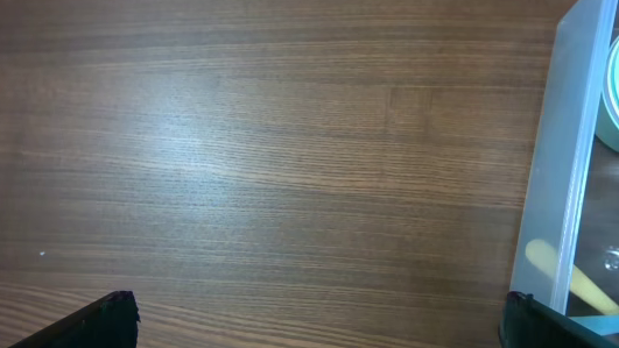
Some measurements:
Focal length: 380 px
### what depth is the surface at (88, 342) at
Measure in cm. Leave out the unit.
7.7

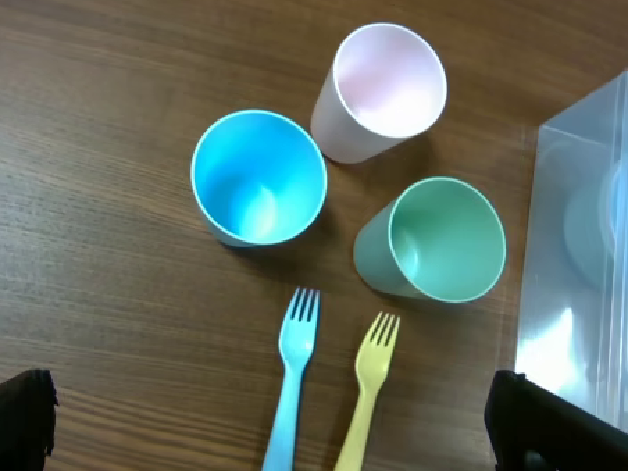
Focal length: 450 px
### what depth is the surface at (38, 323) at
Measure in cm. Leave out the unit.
27.6

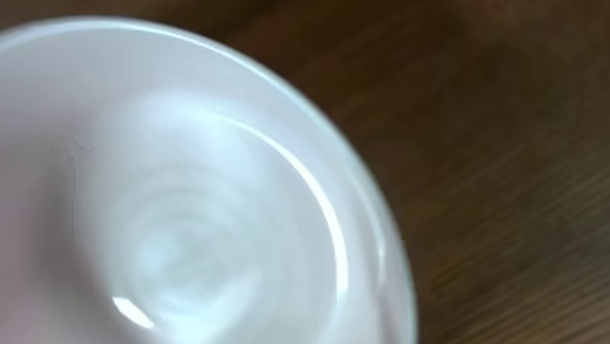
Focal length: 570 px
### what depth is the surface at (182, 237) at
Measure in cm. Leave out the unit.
15.7

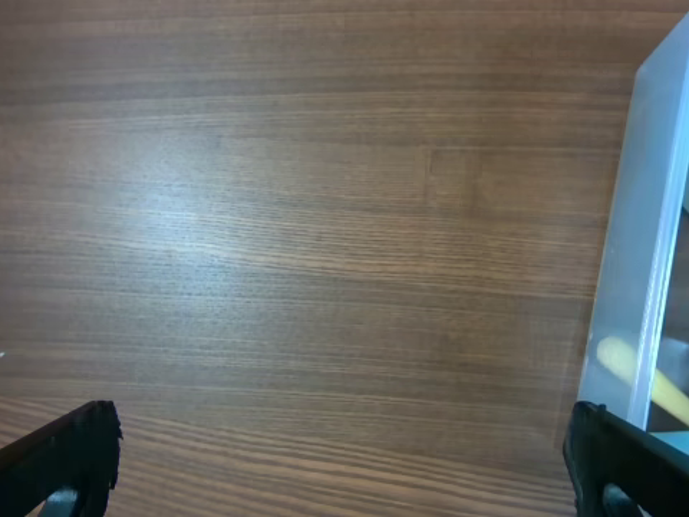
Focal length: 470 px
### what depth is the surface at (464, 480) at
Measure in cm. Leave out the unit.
32.4

